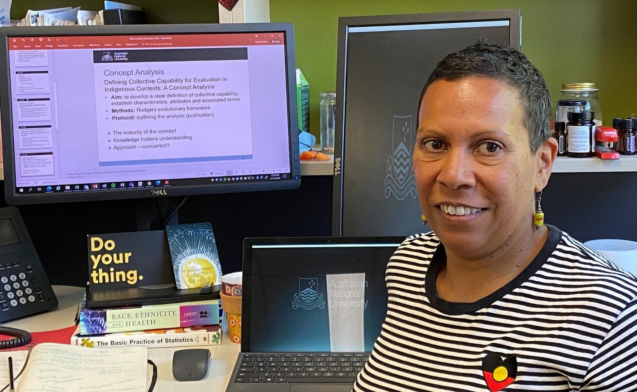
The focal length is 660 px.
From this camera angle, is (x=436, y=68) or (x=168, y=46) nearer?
(x=436, y=68)

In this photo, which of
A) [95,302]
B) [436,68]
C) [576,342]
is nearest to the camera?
[576,342]

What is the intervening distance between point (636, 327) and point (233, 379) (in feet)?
2.44

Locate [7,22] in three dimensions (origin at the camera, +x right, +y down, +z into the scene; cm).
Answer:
(-85, -47, 179)

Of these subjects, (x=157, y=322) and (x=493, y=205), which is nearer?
(x=493, y=205)

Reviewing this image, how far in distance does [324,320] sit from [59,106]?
28.9 inches

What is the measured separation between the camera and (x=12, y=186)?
4.70 ft

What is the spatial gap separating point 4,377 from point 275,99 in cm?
79

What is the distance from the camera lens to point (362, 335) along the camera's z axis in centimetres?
133

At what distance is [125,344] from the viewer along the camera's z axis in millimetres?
1390

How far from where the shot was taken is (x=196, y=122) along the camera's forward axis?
147 centimetres

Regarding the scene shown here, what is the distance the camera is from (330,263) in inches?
53.1

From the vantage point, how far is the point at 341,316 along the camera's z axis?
1337mm

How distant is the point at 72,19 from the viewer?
1790 mm

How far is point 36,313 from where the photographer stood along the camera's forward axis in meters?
1.56

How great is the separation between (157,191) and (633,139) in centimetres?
107

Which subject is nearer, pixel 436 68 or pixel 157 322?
pixel 436 68

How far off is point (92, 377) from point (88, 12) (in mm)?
976

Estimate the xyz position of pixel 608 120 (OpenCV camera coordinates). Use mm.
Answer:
(759, -198, 1720)

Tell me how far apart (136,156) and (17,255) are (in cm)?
39

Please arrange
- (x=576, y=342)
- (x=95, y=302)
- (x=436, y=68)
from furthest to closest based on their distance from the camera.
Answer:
(x=95, y=302) > (x=436, y=68) > (x=576, y=342)

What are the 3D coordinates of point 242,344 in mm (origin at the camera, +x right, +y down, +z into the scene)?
(-153, 298, 1322)

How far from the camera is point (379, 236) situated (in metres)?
1.39
